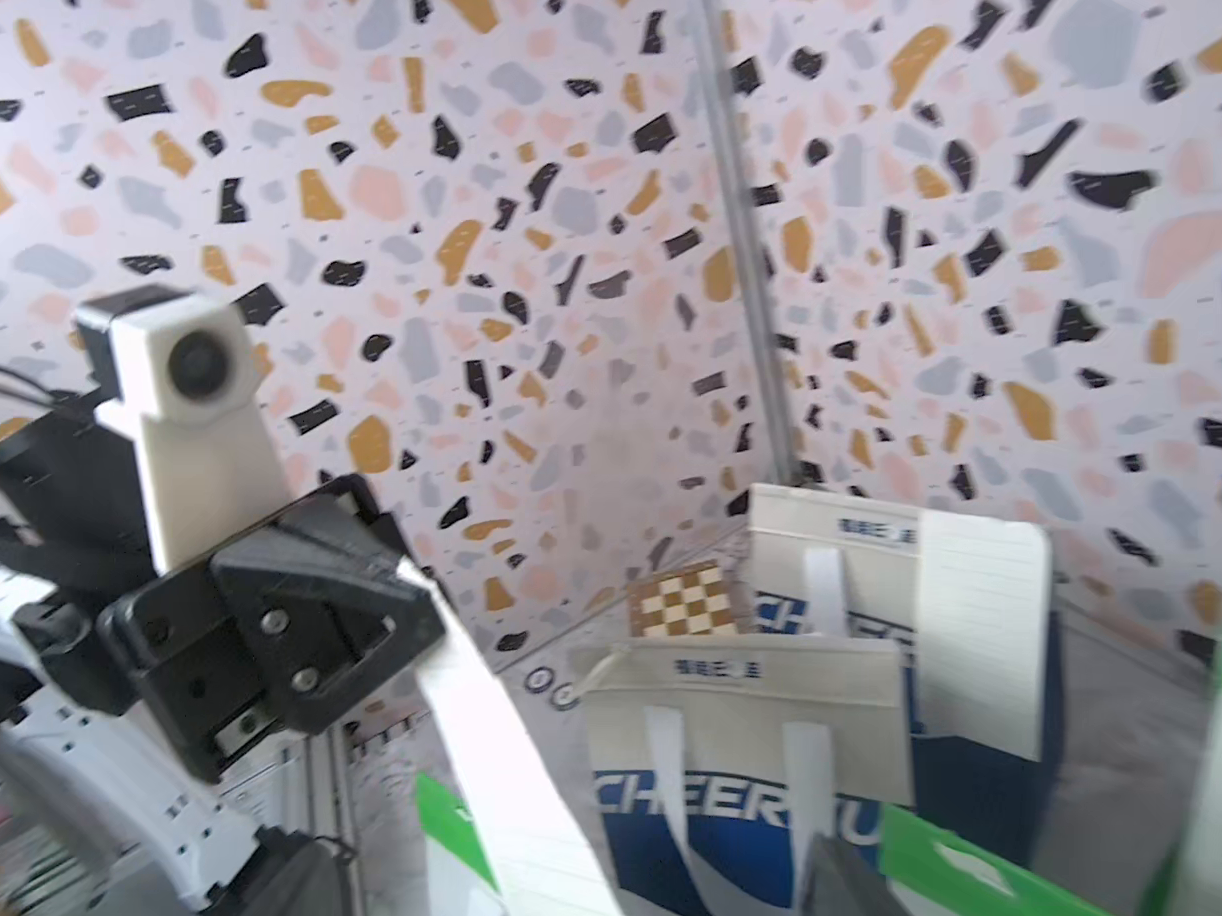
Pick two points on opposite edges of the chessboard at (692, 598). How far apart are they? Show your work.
Physical size ≈ 12.3 cm
Opposite edges: (629, 600), (728, 597)
Size in pixels = √((728 − 629)² + (600 − 597)²) = 99 px
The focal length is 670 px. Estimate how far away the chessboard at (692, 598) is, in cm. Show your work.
Depth = focal length × physical size ÷ size in pixels = 670 × 12.3 ÷ 99 = 83.2 cm
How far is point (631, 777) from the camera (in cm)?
44.1
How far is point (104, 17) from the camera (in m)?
0.607
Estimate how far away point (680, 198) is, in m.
0.849
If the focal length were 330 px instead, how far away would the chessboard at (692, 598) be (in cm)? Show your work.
Depth = focal length × physical size ÷ size in pixels = 330 × 12.3 ÷ 99 = 41.0 cm
